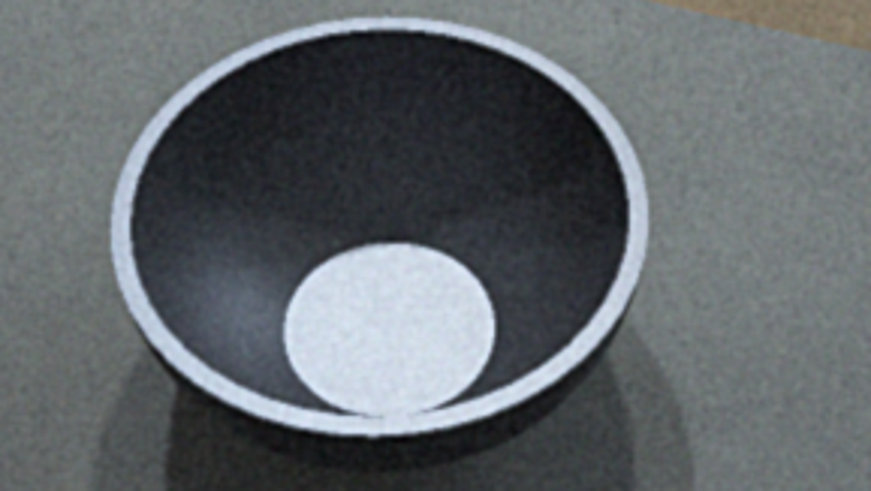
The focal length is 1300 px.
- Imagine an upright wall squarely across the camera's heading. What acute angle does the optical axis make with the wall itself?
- About 38 deg.
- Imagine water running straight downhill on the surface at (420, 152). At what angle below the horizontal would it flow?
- About 52 deg.
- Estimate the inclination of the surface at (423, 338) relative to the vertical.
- About 90 deg.
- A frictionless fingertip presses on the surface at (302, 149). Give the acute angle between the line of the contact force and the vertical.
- About 56 deg.
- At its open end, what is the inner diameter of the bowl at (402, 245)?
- About 11.8 centimetres.
